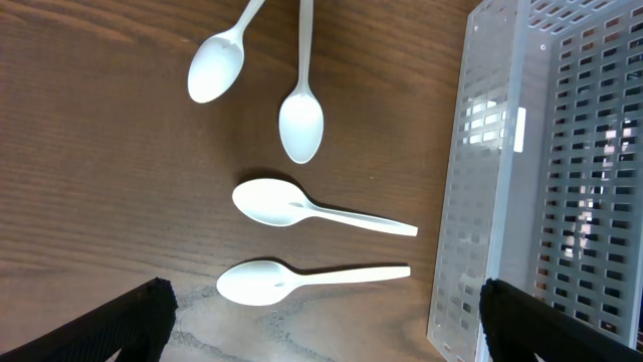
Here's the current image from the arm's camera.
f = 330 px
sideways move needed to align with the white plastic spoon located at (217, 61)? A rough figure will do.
About 3 inches to the left.
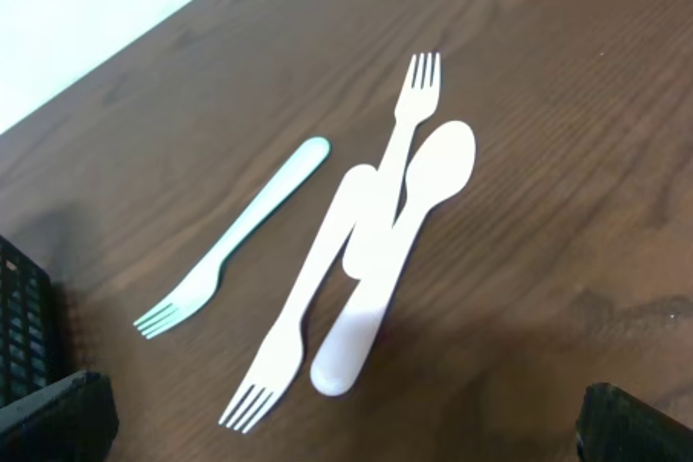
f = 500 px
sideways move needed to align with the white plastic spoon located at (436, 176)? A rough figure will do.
About 2 inches to the right.
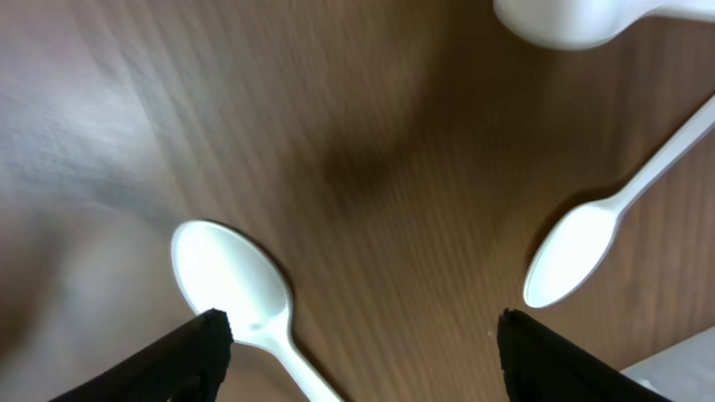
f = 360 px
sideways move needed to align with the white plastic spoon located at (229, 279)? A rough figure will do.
About 2 inches to the left.
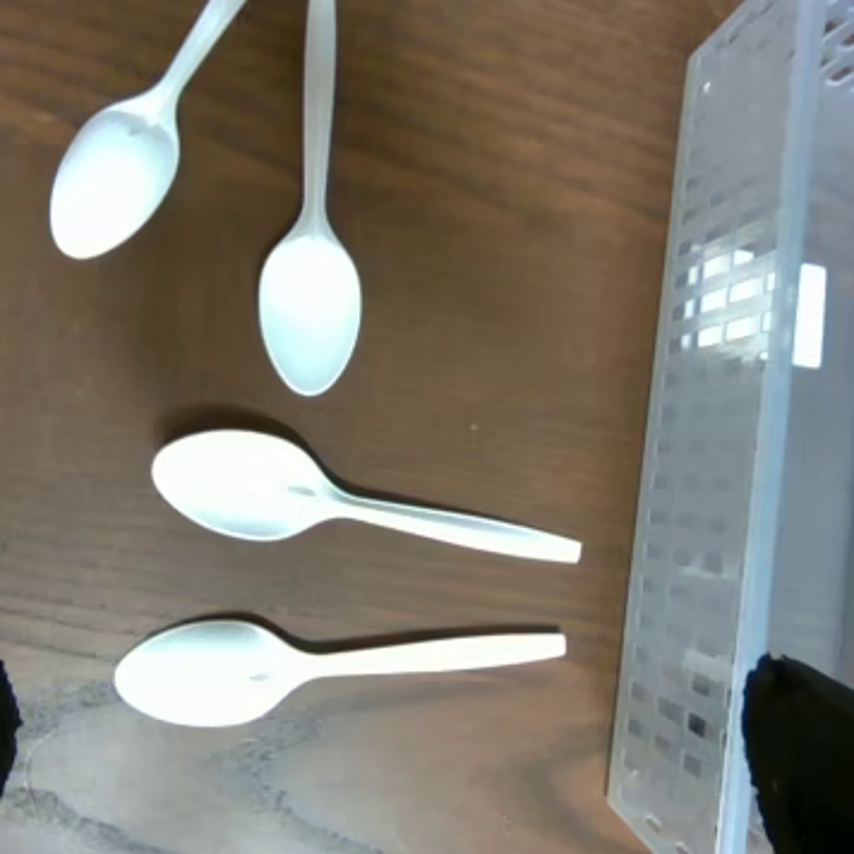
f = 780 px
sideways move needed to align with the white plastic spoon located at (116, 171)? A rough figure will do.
About 4 inches to the left.
